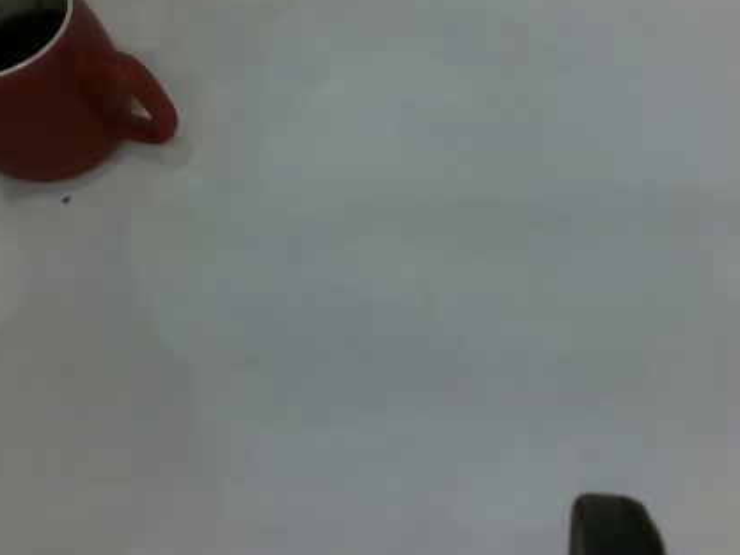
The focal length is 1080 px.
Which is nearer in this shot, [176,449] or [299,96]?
[176,449]

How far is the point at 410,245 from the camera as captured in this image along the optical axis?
55.3 cm

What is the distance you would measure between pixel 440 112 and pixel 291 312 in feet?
0.475

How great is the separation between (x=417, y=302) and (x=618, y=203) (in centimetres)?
11.8

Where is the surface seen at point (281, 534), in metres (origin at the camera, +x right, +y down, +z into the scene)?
(-0.040, 0.115, 0.483)

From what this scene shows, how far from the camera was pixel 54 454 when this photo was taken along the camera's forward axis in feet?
1.676

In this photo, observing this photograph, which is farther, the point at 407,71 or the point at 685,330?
the point at 407,71

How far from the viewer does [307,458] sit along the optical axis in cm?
50.0

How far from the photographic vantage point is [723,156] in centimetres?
56.5

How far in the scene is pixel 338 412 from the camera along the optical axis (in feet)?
1.674

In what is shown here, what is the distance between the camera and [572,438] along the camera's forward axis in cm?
49.5

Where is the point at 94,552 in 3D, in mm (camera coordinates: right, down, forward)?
(-123, 123, 486)

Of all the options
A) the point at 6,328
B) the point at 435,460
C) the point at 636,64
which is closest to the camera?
the point at 435,460

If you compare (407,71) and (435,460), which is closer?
(435,460)

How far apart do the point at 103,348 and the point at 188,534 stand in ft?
0.353

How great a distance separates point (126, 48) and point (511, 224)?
9.93 inches

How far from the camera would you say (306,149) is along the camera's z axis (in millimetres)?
588

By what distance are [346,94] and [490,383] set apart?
0.192 meters

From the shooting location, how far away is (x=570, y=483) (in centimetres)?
48.5

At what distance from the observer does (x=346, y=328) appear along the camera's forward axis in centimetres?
53.2

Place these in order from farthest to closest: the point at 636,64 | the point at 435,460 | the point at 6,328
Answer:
the point at 636,64 > the point at 6,328 > the point at 435,460

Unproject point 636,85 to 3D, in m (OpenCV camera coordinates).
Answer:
(0.146, -0.105, 0.592)

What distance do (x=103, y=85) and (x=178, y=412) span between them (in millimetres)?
173
